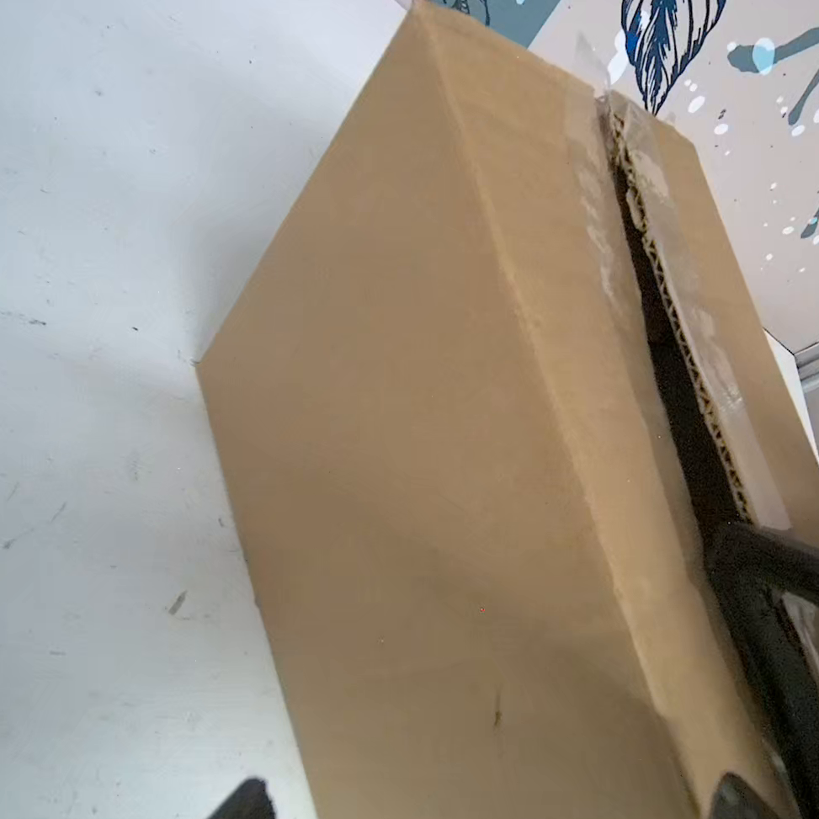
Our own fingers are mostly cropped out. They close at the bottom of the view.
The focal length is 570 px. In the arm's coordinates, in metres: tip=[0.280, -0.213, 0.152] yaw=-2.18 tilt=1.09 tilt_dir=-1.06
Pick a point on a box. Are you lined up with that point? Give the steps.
Box: pixel (522, 714)
Where the gripper would land if lowered vertically: (210, 790)
Error right in the picture ≈ 0.028 m
Error up in the picture ≈ 0.016 m
Picture right, in the arm's axes = (cos(yaw), sin(yaw)) = (cos(-2.18), sin(-2.18)) = (-0.572, -0.820)
Picture up, in the arm's axes = (-sin(yaw), cos(yaw)) = (0.820, -0.572)
Move = error right × picture right + error up × picture up = 0.028 × (-0.572, -0.820) + 0.016 × (0.820, -0.572) = (-0.003, -0.032) m
Target = tip + move = (0.280, -0.213) + (-0.003, -0.032) = (0.277, -0.245) m
Length of the move = √((-0.003)² + (-0.032)²) = 0.032 m
Lined up (within 0.02 m)? 0.032 ≥ 0.02, so no
